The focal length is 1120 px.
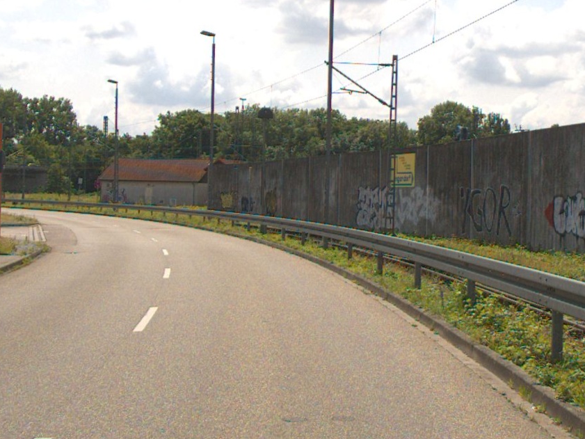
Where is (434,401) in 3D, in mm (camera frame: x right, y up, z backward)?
(1035, -1263, -8195)

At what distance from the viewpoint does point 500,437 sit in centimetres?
702

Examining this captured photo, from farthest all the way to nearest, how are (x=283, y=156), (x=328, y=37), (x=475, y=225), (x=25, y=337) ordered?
(x=283, y=156), (x=475, y=225), (x=328, y=37), (x=25, y=337)

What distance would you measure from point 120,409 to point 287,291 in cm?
955

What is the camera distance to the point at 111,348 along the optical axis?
1125 cm

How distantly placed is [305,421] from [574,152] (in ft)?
95.5

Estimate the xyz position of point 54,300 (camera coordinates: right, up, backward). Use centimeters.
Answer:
(-343, -112, -1638)

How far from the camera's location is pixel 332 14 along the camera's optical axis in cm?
3338

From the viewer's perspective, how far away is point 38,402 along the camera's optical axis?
327 inches

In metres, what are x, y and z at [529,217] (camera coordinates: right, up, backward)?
(8.20, 0.07, -38.66)

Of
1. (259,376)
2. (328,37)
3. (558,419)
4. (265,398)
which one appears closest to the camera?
(558,419)

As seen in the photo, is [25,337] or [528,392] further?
[25,337]

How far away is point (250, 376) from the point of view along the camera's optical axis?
9324 millimetres

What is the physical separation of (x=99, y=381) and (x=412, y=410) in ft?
8.90

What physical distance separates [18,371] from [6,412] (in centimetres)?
180

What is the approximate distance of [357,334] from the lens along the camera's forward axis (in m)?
12.1

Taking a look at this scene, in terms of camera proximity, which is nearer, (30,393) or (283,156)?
(30,393)

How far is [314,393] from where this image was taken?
858 centimetres

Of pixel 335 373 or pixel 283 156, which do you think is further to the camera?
pixel 283 156

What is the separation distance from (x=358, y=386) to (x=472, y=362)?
69.9 inches

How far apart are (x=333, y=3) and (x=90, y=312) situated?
67.3 ft

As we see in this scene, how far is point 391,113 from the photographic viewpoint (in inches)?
1910

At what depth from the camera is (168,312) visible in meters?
14.6
